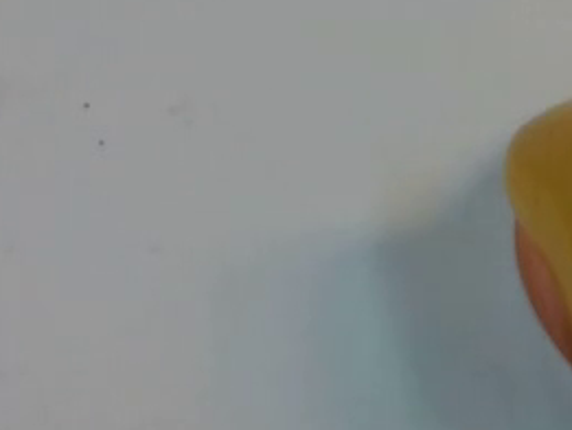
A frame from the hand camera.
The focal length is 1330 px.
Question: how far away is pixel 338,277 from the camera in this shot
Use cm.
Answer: 32.6 cm.

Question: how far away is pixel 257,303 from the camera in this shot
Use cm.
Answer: 32.1 cm.

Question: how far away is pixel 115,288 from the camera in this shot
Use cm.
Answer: 32.9 cm.

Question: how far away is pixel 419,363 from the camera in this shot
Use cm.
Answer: 30.1 cm.

